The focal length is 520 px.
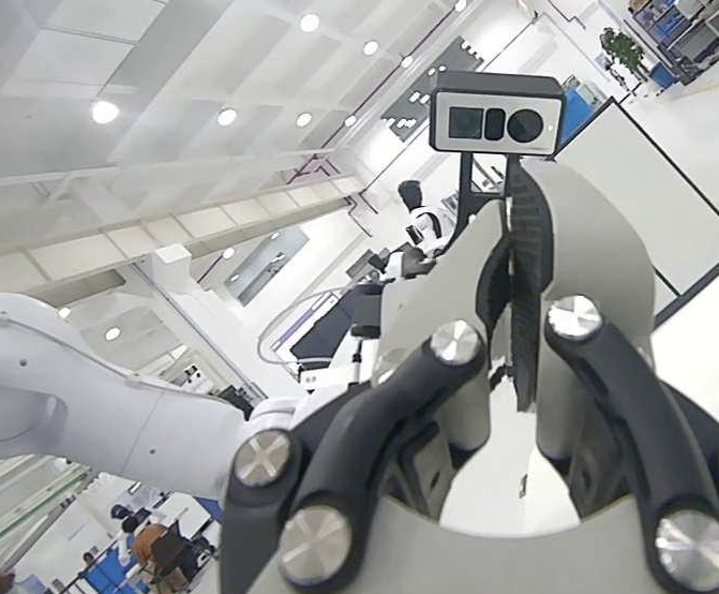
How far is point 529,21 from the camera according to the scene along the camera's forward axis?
20.028 ft

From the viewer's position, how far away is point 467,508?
2.579m

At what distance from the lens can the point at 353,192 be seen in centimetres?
771.2

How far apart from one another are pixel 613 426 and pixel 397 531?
0.036 meters

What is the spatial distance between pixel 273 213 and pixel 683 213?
5.953m

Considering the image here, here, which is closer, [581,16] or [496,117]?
[496,117]

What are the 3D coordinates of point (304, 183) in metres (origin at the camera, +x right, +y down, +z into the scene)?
(-0.736, -1.607, 7.449)

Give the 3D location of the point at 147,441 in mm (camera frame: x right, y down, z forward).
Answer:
(-202, 138, 588)

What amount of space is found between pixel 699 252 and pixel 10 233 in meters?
5.758

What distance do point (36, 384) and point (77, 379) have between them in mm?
33

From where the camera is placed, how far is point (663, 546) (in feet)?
0.197

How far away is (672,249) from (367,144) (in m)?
5.985

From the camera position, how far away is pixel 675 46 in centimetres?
487.2

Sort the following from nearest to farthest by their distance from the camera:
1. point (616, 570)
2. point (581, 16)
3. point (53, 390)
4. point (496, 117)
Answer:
point (616, 570) → point (496, 117) → point (53, 390) → point (581, 16)

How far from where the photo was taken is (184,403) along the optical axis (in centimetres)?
61.1

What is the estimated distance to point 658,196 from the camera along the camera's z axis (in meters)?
1.896

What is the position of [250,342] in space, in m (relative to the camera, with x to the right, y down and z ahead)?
(-1.147, 0.473, 6.266)

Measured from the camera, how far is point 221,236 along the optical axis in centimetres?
682.9

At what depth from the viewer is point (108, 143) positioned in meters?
5.309

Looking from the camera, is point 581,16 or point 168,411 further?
point 581,16

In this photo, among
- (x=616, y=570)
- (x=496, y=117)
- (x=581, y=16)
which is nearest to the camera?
(x=616, y=570)

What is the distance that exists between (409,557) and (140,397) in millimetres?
572
